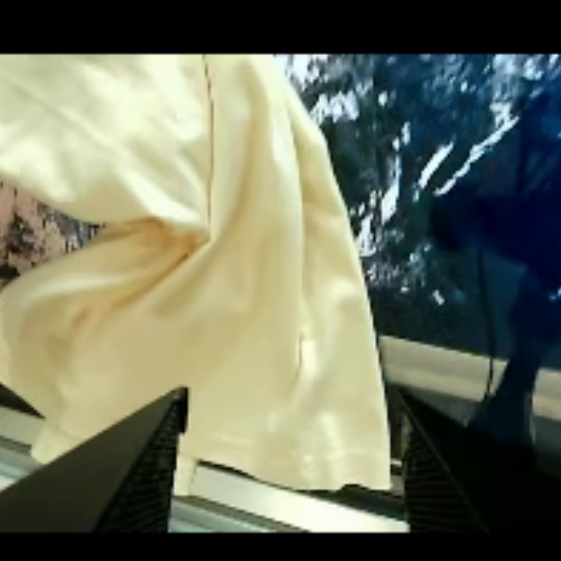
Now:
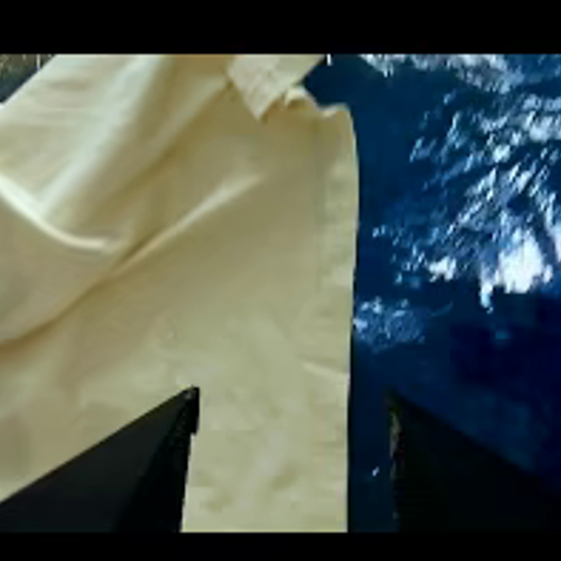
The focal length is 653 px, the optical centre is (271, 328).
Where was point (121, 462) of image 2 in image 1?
on the gripper
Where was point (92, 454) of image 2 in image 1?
on the gripper
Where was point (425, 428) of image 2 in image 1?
on the gripper
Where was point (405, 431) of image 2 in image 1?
on the gripper
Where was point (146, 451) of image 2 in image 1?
on the gripper
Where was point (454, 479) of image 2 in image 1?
on the gripper
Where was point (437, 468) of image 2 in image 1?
on the gripper
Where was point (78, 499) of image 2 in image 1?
on the gripper
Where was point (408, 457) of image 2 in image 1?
on the gripper
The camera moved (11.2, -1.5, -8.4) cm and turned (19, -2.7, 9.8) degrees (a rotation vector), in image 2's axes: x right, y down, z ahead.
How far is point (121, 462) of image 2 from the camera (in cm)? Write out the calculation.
Match in image 1: it moves with the camera, so can't triangulate
Depth ~ 11.9 cm
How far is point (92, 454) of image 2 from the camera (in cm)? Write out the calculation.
Match in image 1: it moves with the camera, so can't triangulate
Depth ~ 12.1 cm
